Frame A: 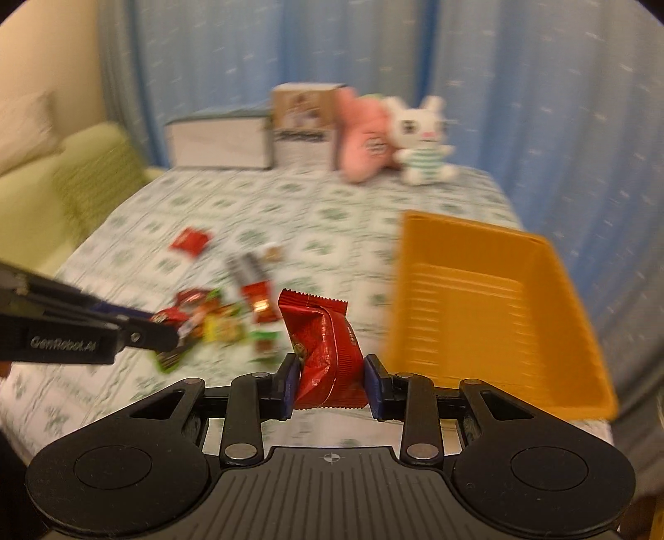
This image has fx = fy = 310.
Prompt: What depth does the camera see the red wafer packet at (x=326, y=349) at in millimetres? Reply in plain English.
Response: The red wafer packet at (x=326, y=349) lies at roughly 131 millimeters from the camera.

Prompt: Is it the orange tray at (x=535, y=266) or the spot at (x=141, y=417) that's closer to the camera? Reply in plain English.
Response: Between the spot at (x=141, y=417) and the orange tray at (x=535, y=266), the nearer to the camera turns out to be the spot at (x=141, y=417).

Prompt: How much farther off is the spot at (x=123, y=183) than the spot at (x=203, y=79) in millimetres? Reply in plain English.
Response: Along the optical axis, the spot at (x=123, y=183) lies beyond the spot at (x=203, y=79) by 146 millimeters.

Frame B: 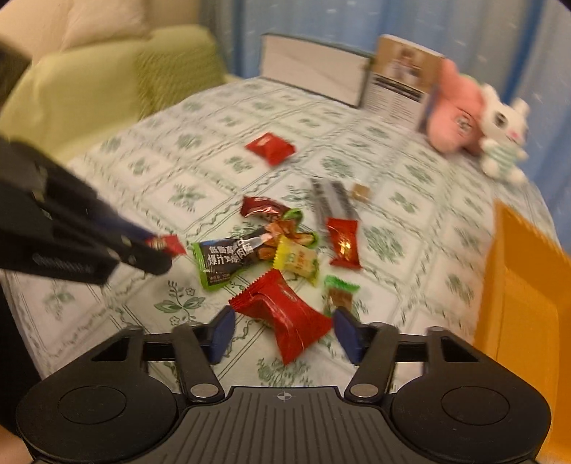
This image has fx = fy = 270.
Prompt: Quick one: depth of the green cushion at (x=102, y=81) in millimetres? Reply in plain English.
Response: The picture puts the green cushion at (x=102, y=81) at a depth of 846 millimeters.

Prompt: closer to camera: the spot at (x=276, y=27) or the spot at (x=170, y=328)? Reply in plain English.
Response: Comparing the spot at (x=276, y=27) and the spot at (x=170, y=328), the smaller distance from the camera belongs to the spot at (x=170, y=328).

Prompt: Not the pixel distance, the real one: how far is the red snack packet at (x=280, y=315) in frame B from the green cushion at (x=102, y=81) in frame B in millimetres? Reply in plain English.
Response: The vector from the red snack packet at (x=280, y=315) in frame B to the green cushion at (x=102, y=81) in frame B has a length of 1254 millimeters.

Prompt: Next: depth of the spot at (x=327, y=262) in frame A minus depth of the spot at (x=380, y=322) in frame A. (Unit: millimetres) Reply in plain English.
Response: Depth-wise, the spot at (x=327, y=262) in frame A exceeds the spot at (x=380, y=322) in frame A by 76 millimeters.

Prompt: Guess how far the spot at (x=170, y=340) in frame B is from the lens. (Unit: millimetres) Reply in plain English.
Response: The estimated depth of the spot at (x=170, y=340) in frame B from the camera is 81 millimeters.

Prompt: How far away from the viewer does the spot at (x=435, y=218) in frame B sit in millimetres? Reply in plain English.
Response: The spot at (x=435, y=218) in frame B has a depth from the camera of 308 millimeters.

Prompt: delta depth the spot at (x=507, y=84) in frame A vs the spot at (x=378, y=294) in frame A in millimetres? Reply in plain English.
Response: The range offset of the spot at (x=507, y=84) in frame A beyond the spot at (x=378, y=294) in frame A is 209 millimeters.

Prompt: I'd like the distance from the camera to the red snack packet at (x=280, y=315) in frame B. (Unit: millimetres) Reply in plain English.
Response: The camera depth at the red snack packet at (x=280, y=315) in frame B is 172 millimeters.

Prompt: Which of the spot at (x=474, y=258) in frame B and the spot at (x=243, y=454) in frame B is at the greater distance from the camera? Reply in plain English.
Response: Of the spot at (x=474, y=258) in frame B and the spot at (x=243, y=454) in frame B, the more remote from the camera is the spot at (x=474, y=258) in frame B.

